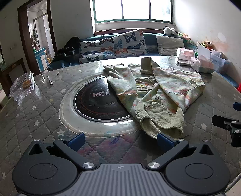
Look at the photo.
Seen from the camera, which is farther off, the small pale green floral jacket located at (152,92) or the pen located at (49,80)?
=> The pen sits farther back.
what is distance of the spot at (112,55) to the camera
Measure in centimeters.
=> About 162.7 centimeters from the camera.
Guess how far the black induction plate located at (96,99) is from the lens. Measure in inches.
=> Somewhere near 12.5 inches.
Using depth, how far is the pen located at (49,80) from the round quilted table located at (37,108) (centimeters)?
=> Estimated: 18.8 centimeters.
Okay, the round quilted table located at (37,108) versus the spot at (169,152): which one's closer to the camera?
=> Pretty sure it's the spot at (169,152).
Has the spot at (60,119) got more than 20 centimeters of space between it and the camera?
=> Yes.
